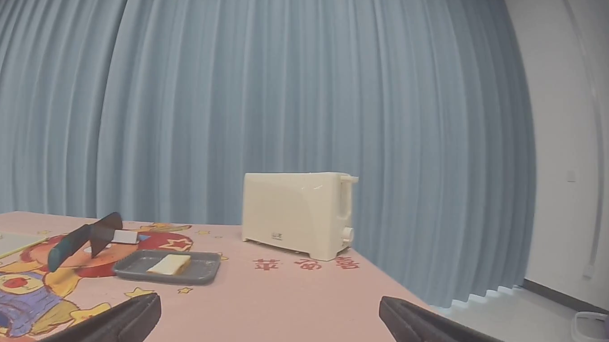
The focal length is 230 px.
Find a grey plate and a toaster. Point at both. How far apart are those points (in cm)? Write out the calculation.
Grey plate: at (204, 264), depth ≈ 36.9 cm
Toaster: at (300, 212), depth ≈ 43.9 cm
Offset in the image plane ≈ 18.4 cm
Depth offset = 43.9 - 36.9 = 7.0 cm
Total distance = √(offset in the image plane² + depth offset²) = √(18.4² + 7.0²) = 19.7 cm
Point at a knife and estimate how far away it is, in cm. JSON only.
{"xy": [96, 233], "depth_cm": 36.0}
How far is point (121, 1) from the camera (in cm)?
112.0
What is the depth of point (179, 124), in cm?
118.3
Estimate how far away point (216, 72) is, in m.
1.189
